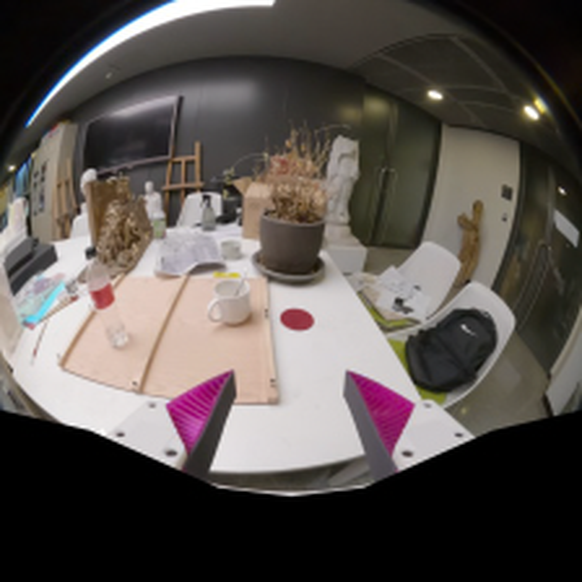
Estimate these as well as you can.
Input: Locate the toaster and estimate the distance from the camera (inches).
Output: No toaster in view.
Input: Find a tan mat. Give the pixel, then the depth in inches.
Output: <162, 344>, 17.9 in
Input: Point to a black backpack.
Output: <453, 352>
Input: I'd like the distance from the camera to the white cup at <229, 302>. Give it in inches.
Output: 19.6
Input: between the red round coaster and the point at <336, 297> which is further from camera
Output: point at <336, 297>
